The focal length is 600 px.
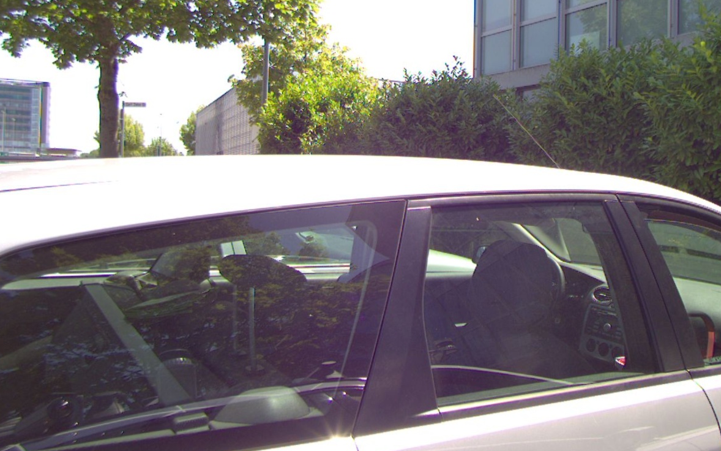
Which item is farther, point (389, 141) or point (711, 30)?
point (389, 141)

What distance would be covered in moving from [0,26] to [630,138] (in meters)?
9.49

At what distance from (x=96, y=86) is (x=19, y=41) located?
2412 mm

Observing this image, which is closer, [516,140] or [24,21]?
[516,140]

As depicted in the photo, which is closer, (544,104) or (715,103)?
(715,103)

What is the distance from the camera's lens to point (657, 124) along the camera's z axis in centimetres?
561

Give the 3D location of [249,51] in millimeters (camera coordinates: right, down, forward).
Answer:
(-3666, -5527, 19764)

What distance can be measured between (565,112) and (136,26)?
723 centimetres

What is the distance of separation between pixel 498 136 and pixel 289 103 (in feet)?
18.5

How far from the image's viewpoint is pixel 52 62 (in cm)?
1133

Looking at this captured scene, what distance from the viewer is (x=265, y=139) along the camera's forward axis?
13.4 meters

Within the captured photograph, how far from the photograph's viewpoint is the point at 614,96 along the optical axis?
266 inches

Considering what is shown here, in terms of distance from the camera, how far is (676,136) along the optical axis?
5.48 m

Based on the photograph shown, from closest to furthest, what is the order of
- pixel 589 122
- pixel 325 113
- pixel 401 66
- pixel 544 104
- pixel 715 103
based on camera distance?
pixel 715 103
pixel 589 122
pixel 544 104
pixel 401 66
pixel 325 113

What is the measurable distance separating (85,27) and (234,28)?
8.63 feet

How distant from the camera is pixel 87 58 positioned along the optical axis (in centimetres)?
935

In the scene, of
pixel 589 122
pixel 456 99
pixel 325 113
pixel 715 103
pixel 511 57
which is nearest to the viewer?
pixel 715 103

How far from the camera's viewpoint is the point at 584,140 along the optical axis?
704 centimetres

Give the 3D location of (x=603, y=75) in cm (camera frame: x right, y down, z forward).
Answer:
(284, -168, 679)

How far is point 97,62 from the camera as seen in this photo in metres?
9.02

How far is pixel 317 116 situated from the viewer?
1167 cm

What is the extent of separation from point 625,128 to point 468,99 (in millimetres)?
2677

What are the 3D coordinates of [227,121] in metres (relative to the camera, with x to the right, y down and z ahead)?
(-12.09, -9.24, 55.27)
